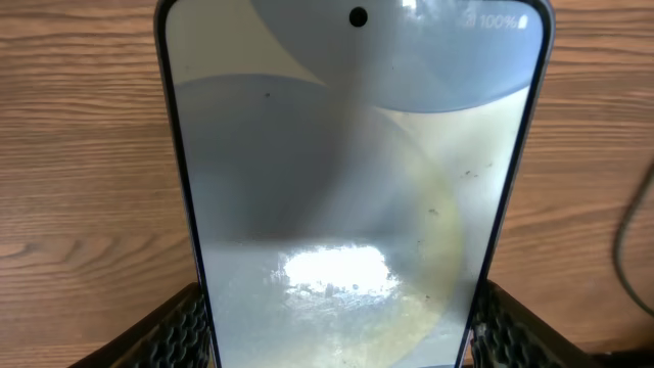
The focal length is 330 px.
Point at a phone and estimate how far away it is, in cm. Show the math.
Position in the image: (353, 102)
Edge pixels: (181, 183), (511, 183)
Size in the image = 511 - 181 = 330 px
Real size ~ 7.9 cm
Distance = focal length * real size / size in the image = 330 * 7.9 / 330 = 7.9 cm
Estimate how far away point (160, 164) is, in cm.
24.4
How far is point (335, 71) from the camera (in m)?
0.07
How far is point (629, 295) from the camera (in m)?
0.34
